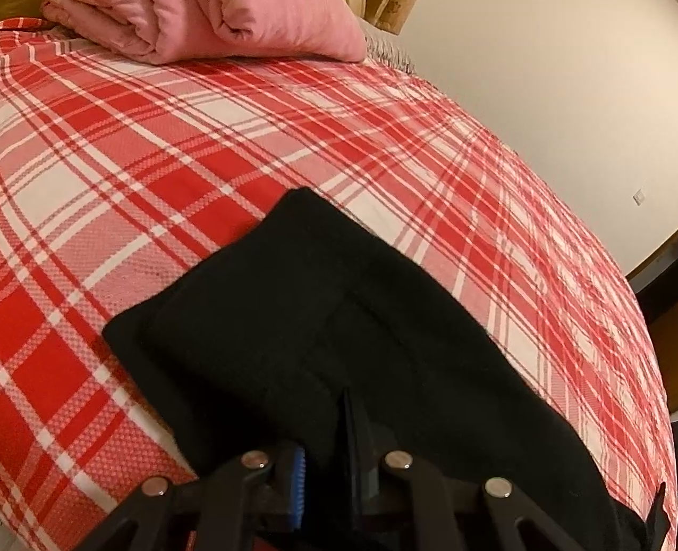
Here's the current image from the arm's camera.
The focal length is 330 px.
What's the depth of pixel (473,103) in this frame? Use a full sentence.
The range from the camera to pixel (473,103) is 132.2 cm.

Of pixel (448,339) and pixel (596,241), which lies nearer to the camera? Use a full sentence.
The nearer to the camera, of pixel (448,339) and pixel (596,241), is pixel (448,339).

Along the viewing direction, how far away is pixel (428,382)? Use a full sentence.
The depth at pixel (428,382) is 13.7 cm.

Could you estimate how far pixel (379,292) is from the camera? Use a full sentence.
The depth at pixel (379,292) is 15.2 cm.

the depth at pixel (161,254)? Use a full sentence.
In camera coordinates, pixel (161,254) has a depth of 13.5 cm.

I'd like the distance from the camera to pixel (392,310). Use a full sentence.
The camera sees pixel (392,310) at a depth of 15.0 cm.

